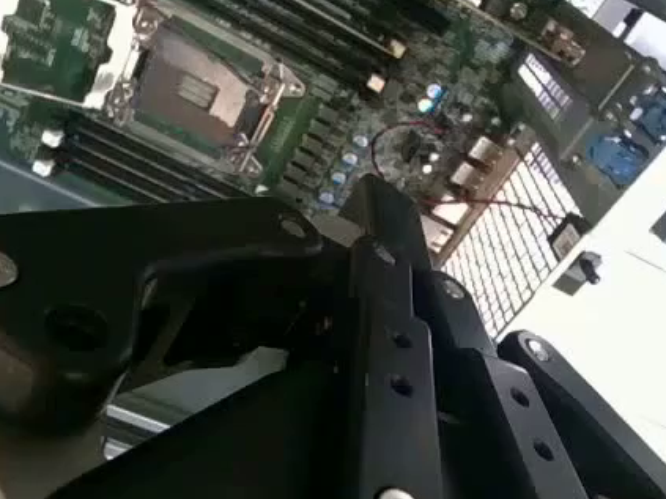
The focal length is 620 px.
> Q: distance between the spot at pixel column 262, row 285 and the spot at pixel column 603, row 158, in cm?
~17.2 centimeters
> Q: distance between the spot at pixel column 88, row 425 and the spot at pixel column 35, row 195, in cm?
~32.6 centimeters
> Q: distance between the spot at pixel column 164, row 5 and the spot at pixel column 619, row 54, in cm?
~21.9 centimeters
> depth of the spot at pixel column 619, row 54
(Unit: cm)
I'd say 22.9 centimeters.
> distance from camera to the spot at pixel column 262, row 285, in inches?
Estimated at 4.1 inches.
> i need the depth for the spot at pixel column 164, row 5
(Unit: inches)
That's 12.4 inches.
